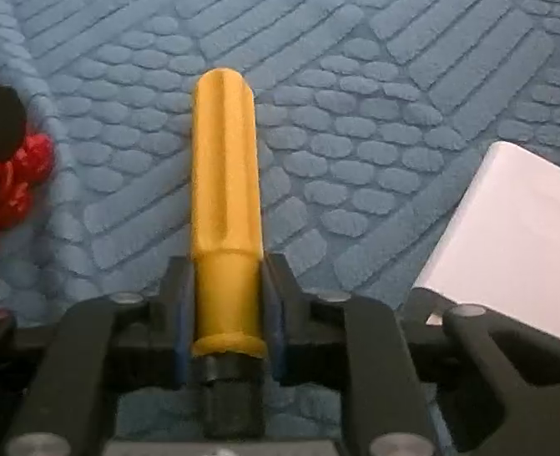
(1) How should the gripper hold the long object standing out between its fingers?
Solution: Squeeze it gently from both sides
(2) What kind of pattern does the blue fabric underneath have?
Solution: Quilted, with raised ovals and diagonal bars
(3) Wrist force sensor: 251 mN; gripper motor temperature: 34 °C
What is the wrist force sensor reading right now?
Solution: The wrist force sensor reads 251 mN.
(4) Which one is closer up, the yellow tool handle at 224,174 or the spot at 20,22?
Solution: The yellow tool handle at 224,174
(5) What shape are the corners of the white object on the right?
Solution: Rounded
